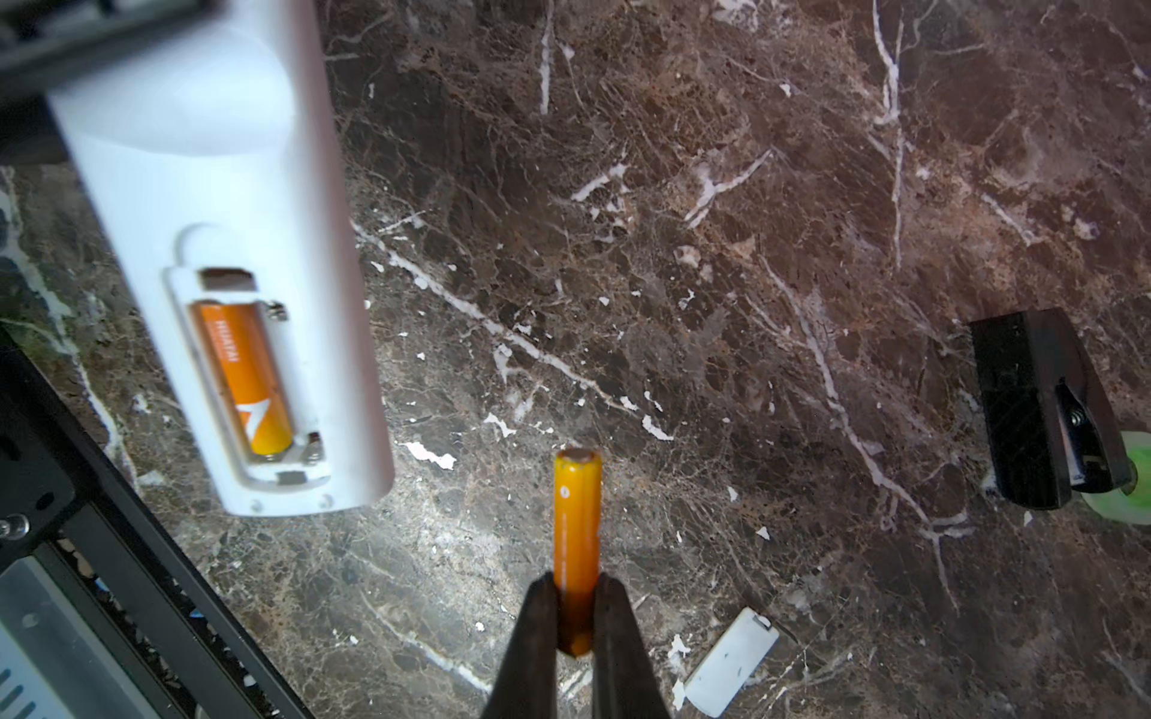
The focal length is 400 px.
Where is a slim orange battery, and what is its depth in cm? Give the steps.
Location: (234, 328)
Edges: (226, 304), (281, 451)
Size in the image = sqrt((281 - 226)**2 + (451 - 304)**2) = 157 px
Actual size ~ 4.1 cm
Distance from the camera = focal length * actual size / size in the image = 400 * 4.1 / 157 = 10.4 cm
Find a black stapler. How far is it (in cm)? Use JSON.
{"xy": [1025, 385], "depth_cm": 22.8}
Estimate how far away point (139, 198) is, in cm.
8.5
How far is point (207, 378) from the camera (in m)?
0.105
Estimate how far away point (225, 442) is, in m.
0.112
